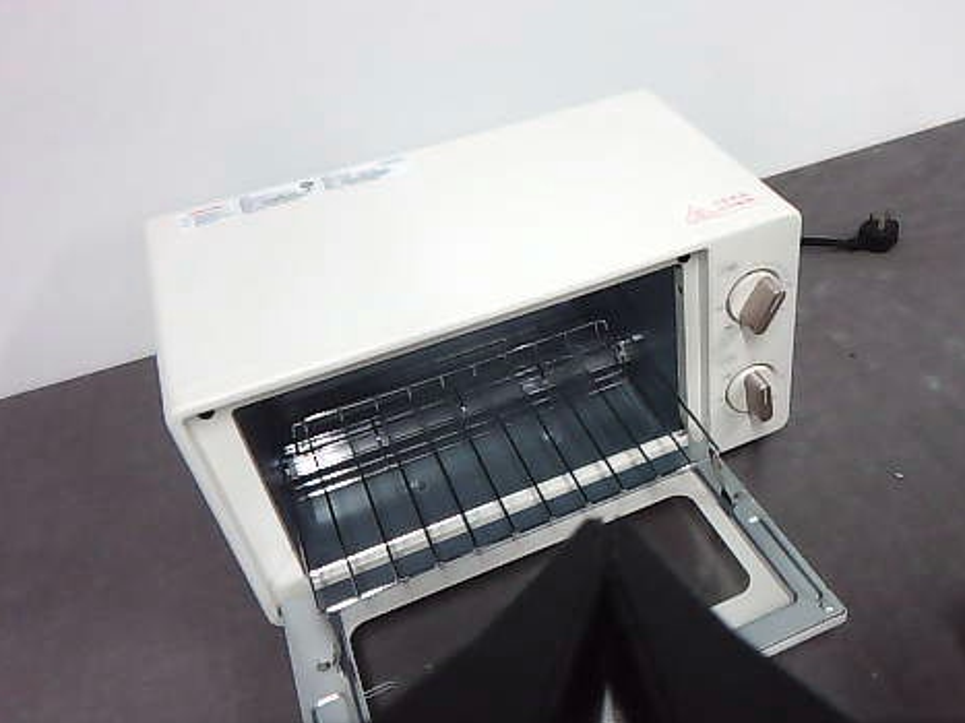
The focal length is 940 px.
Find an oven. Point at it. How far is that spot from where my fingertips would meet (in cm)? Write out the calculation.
Where the fingertips would meet: at (613, 586), depth ≈ 12.3 cm
Oven: at (445, 215), depth ≈ 57.0 cm
Forward = object depth - fingertip depth = 57.0 - 12.3 = 44.7 cm
Right of the fingertips ≈ -9.8 cm
Down from the fingertips ≈ -11.8 cm
Total distance = sqrt(forward^2 + right^2 + down^2) = sqrt(44.7^2 + (-9.8)^2 + (-11.8)^2) = 47.3 cm
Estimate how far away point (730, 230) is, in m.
0.530
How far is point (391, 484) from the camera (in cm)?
63.2
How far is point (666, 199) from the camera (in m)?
0.561
